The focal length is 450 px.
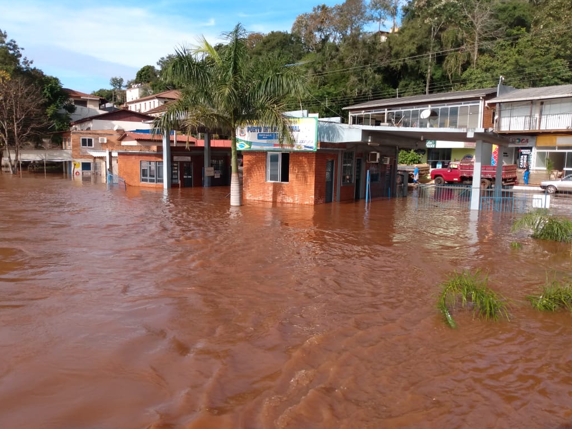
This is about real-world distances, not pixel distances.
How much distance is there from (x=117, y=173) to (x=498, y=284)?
107 feet

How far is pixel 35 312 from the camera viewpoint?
6.93 m

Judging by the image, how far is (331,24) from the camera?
5771 cm

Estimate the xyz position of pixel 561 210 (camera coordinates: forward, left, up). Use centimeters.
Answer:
(2061, -1257, 19)

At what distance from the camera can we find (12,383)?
4.88 metres

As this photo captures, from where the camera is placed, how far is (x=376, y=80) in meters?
50.8

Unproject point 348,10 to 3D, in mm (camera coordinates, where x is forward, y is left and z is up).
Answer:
(55698, -7668, 25156)

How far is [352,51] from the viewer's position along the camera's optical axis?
5131 centimetres

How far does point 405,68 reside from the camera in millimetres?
51767

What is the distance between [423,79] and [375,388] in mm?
52255

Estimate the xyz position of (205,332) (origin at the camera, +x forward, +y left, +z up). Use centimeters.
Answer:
(639, 113, -166)

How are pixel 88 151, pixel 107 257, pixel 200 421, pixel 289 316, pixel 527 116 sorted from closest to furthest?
1. pixel 200 421
2. pixel 289 316
3. pixel 107 257
4. pixel 527 116
5. pixel 88 151

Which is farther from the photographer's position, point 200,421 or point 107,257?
point 107,257

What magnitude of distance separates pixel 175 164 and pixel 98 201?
9.24 metres

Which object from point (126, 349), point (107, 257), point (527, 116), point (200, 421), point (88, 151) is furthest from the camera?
point (88, 151)

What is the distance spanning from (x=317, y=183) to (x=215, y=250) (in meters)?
10.3

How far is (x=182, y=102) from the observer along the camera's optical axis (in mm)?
18921

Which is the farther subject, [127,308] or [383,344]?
[127,308]

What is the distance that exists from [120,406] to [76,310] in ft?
9.93

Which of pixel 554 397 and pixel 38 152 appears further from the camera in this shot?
pixel 38 152

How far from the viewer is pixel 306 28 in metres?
60.4

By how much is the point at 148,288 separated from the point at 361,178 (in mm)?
17538

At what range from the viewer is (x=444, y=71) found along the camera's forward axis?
4939 cm
